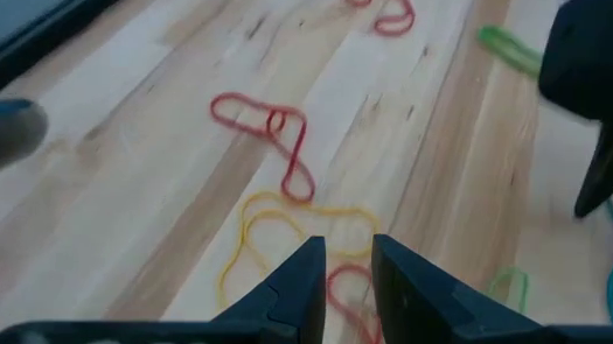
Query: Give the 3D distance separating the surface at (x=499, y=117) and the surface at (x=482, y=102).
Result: roughly 1.9 cm
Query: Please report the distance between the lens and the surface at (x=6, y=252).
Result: The surface at (x=6, y=252) sits about 23.0 cm away.
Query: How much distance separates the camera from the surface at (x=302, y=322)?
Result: That's 5.9 cm.
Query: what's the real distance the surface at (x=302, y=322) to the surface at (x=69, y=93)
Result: Around 32.4 cm, point to point.
